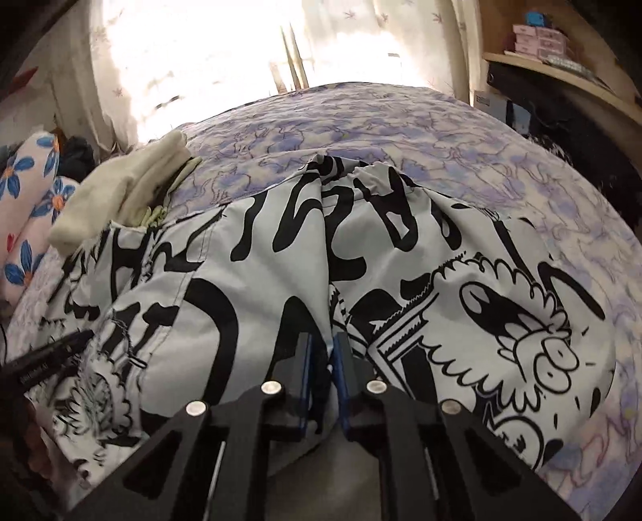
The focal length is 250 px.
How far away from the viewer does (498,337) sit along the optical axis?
0.382 feet

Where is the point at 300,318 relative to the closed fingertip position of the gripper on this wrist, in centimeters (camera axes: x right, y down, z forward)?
(-1.2, -1.4, 0.0)

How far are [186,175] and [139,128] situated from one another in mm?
1099

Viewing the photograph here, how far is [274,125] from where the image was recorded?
0.481 m

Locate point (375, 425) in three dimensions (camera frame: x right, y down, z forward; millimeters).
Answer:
(16, 45, 64)

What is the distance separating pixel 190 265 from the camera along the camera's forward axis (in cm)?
16.6

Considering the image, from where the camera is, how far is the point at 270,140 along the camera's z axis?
1.421 feet

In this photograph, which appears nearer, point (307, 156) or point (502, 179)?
point (502, 179)

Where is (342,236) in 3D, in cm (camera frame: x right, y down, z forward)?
(1.6, -2.9, 18.1)

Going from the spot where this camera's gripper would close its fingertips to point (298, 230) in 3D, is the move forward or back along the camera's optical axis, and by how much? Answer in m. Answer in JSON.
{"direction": "forward", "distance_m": 0.039}

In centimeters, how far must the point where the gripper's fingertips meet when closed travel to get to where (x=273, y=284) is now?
4.6

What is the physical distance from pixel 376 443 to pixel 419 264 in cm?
12.3

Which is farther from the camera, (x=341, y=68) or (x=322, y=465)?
(x=341, y=68)

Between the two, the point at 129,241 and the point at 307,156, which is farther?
the point at 307,156

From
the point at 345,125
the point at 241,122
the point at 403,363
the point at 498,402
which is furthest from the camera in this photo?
the point at 241,122

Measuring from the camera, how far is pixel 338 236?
181 mm

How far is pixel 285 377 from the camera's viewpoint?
85mm

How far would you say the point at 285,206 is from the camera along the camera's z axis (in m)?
0.188

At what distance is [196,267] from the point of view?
0.530 ft

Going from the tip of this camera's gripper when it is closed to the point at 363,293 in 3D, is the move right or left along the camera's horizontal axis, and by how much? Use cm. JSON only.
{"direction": "right", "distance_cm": 2.6}

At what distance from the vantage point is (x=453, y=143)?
0.334 m

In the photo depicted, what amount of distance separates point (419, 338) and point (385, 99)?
27.59 inches

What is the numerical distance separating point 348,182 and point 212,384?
199mm

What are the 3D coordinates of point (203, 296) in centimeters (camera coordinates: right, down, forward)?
(-7.4, 1.2, 14.0)

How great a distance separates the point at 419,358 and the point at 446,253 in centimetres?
8.0

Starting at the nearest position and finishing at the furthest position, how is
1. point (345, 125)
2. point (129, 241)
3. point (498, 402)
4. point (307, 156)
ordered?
point (498, 402) → point (129, 241) → point (307, 156) → point (345, 125)

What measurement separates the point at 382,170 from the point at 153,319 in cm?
23.0
